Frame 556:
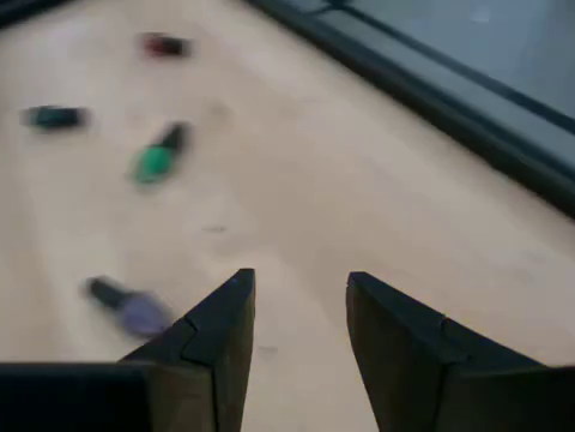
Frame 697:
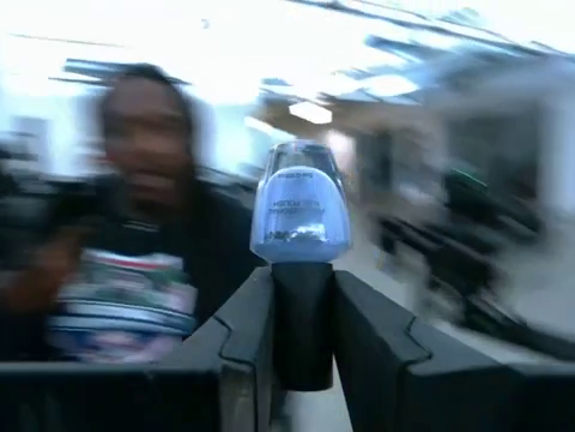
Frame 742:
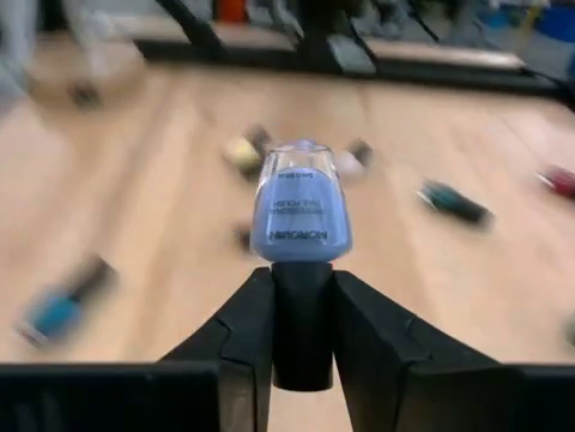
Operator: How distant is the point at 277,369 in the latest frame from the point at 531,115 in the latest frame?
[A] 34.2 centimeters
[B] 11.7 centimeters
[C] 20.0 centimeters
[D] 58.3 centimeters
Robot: [D] 58.3 centimeters
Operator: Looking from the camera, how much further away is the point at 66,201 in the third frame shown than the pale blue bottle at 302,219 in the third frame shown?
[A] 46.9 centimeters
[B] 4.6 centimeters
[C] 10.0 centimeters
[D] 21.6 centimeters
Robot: [D] 21.6 centimeters
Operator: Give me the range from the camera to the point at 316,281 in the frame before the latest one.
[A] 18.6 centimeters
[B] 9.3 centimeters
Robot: [B] 9.3 centimeters
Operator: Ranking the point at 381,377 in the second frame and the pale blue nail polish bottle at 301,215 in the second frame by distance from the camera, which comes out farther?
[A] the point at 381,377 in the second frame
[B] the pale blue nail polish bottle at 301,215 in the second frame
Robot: [B] the pale blue nail polish bottle at 301,215 in the second frame
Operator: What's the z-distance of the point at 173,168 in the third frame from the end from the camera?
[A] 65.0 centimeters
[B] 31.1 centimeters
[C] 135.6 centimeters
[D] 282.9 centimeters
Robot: [B] 31.1 centimeters
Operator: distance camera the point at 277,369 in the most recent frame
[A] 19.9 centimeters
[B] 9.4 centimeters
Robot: [B] 9.4 centimeters
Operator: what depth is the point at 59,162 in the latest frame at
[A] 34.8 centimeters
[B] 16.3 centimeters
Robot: [A] 34.8 centimeters
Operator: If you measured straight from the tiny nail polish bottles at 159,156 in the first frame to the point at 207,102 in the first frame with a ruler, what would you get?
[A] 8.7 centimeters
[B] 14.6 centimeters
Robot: [A] 8.7 centimeters
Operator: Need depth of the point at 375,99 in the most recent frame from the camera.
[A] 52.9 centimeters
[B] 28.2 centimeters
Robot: [A] 52.9 centimeters
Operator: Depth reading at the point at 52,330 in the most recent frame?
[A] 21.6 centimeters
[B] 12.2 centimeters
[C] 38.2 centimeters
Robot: [A] 21.6 centimeters
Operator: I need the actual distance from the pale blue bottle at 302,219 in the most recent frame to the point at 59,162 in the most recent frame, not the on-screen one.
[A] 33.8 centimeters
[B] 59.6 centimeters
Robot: [A] 33.8 centimeters
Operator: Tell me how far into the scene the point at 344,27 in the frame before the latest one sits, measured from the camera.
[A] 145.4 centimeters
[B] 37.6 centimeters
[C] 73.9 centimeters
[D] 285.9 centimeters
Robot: [D] 285.9 centimeters
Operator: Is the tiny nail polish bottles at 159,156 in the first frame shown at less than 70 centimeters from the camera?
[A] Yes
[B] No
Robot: [A] Yes
